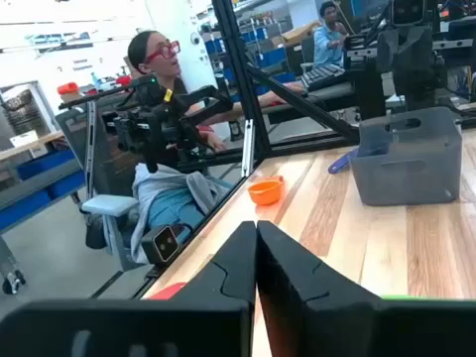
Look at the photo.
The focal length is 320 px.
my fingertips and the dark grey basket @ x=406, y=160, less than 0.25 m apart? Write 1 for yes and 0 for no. 0
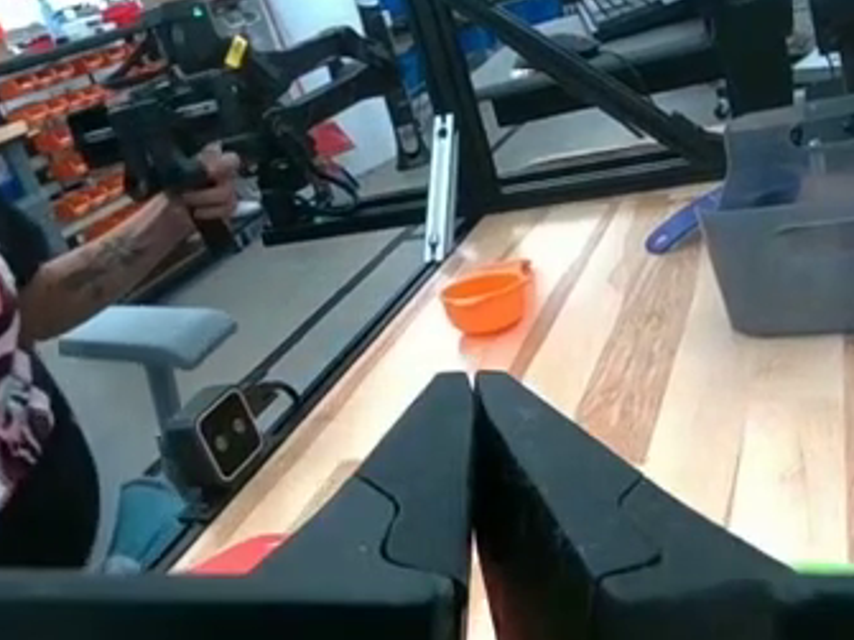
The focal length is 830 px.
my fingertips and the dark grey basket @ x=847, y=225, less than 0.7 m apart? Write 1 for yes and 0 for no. 1
